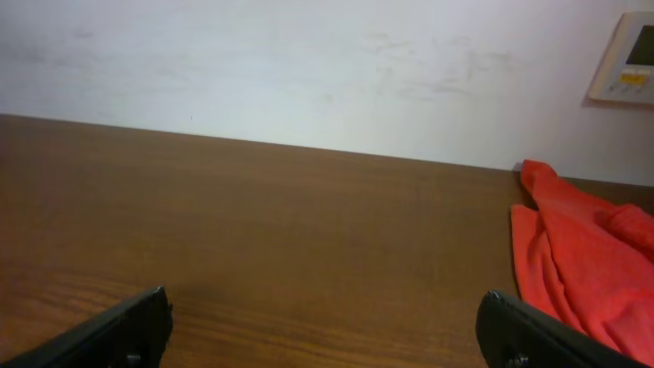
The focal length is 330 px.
What distance is the spot at (91,334) from the camera at? Give it in inches. Tell me briefly. 2.5 inches from the camera.
How far back from the lens is the spot at (318,297)? Give it in inches. Tell me briefly. That's 12.6 inches.
Does the spot at (373,248) sit beyond the 20 inches mark from the camera? no
How far off is the spot at (487,81) from whoever took this picture? Give it in inches. Tell me briefly. Roughly 20.8 inches from the viewpoint.
What's the camera depth reading for the spot at (638,317)? Give it in inches. Tell me briefly. That's 12.1 inches.
Using depth, how far is the spot at (487,81) from the spot at (25,163)? Give it in inches. Tell me briefly. roughly 29.7 inches
Figure out whether the spot at (25,163) or the spot at (282,318) is nearer the camera. Tell me briefly. The closer one is the spot at (282,318).
how far apart the spot at (282,318) and the spot at (373,248)
Give it in inches. Tell me briefly. 5.5 inches
